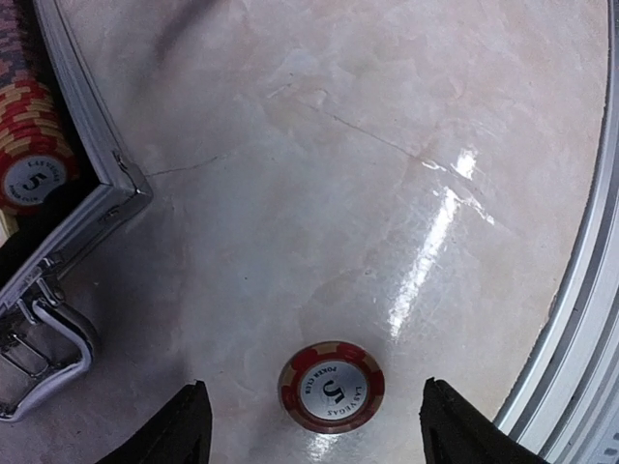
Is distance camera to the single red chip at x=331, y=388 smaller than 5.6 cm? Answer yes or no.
No.

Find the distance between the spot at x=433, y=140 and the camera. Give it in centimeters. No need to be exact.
13 cm.

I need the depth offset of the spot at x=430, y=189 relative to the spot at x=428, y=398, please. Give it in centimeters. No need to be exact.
4 cm.

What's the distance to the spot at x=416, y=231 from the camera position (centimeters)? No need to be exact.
13 cm.

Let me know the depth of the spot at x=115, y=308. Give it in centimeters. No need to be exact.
12 cm.

